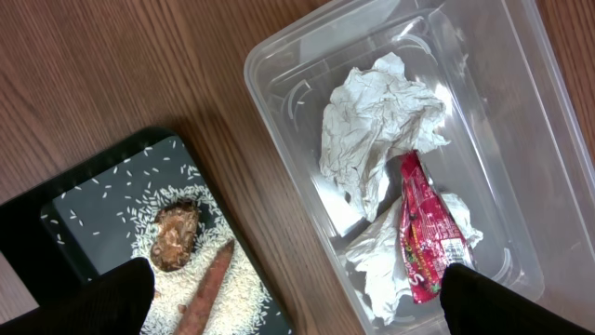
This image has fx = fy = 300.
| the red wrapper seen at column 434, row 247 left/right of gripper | right |
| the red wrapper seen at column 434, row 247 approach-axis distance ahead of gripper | 14 centimeters |
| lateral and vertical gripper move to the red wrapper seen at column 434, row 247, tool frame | right by 12 centimeters and down by 11 centimeters |
